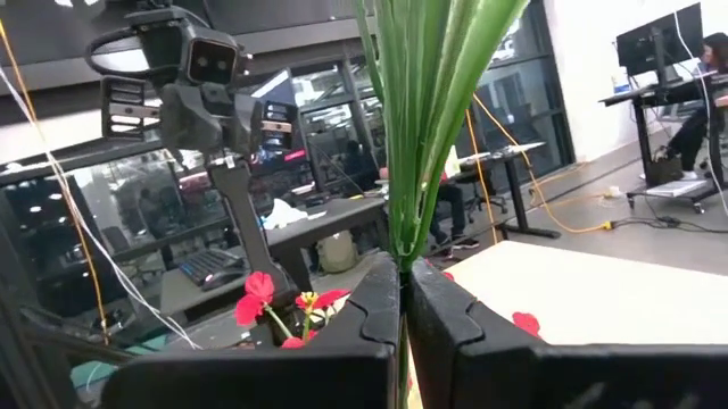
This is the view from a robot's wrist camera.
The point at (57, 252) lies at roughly 289.7 cm from the camera.
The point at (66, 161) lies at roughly 293.9 cm from the camera.
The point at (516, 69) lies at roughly 471.2 cm from the camera.
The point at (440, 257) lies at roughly 335.2 cm from the camera.
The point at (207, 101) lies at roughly 36.6 cm from the camera.
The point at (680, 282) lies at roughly 33.5 cm from the camera.
